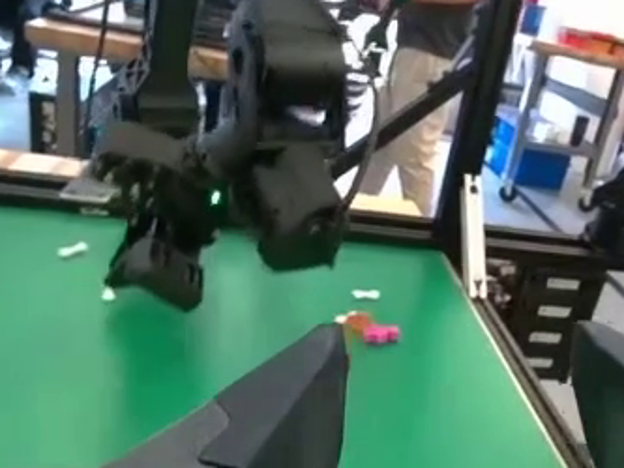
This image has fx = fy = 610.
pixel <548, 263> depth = 758 mm
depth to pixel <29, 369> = 448 mm
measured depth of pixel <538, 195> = 3681 mm
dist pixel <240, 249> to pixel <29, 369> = 265 mm
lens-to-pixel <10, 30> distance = 3472 mm
